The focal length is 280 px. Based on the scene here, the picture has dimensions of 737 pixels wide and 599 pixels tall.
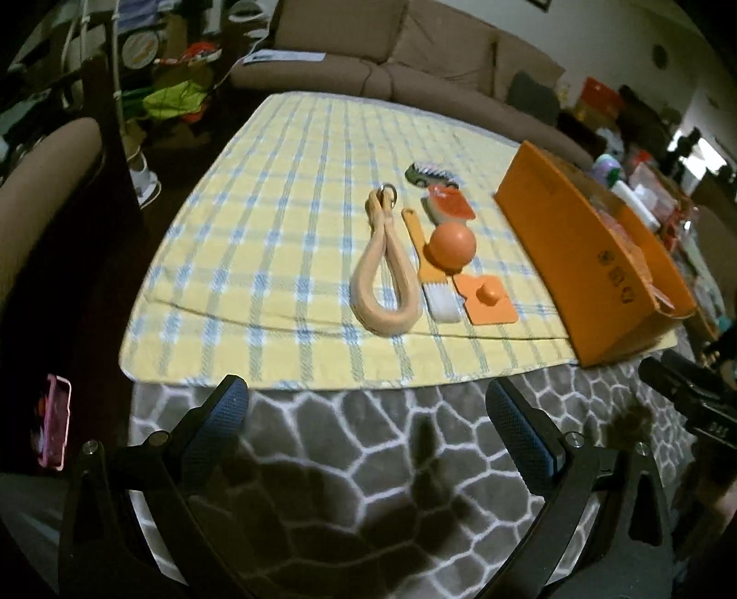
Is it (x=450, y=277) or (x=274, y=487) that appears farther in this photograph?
(x=450, y=277)

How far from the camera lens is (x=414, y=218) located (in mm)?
255

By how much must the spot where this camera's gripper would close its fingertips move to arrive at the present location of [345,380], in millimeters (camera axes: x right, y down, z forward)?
(-12, 11, 23)

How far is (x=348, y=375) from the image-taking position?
15.5 cm

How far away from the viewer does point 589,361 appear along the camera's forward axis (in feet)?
0.613

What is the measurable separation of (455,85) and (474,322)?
128.3 cm

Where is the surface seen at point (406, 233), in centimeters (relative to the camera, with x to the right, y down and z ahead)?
(3.5, -5.5, 24.2)

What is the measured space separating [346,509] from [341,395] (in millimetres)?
64

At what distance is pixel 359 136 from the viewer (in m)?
0.352

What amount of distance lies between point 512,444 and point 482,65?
69.99 inches

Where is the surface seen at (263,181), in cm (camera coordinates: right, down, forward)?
(-10.0, -11.3, 24.8)

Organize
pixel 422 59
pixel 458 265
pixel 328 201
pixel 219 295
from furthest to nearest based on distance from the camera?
pixel 422 59 > pixel 328 201 > pixel 458 265 > pixel 219 295

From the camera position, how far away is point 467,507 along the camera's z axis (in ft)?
0.396

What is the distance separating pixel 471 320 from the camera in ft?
0.643

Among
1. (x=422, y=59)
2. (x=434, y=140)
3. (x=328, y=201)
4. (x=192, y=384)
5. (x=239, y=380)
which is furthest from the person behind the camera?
(x=422, y=59)

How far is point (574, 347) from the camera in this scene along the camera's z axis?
8.04 inches

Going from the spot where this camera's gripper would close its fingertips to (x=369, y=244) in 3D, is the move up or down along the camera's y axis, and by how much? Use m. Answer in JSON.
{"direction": "up", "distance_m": 0.075}

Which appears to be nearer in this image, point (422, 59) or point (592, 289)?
point (592, 289)

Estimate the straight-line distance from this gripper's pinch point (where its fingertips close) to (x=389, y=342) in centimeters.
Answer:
4.7

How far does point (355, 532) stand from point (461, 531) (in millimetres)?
60

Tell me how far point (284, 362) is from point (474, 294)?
0.150 meters

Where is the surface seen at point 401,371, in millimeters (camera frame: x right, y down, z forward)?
(21, 44, 163)

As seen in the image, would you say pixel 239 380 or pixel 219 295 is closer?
pixel 239 380

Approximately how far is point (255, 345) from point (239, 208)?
13.2cm

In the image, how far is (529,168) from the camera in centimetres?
25.2

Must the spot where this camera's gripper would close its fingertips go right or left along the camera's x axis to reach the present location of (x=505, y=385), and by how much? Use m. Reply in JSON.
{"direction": "right", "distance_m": 0.054}

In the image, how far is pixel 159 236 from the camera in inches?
27.03
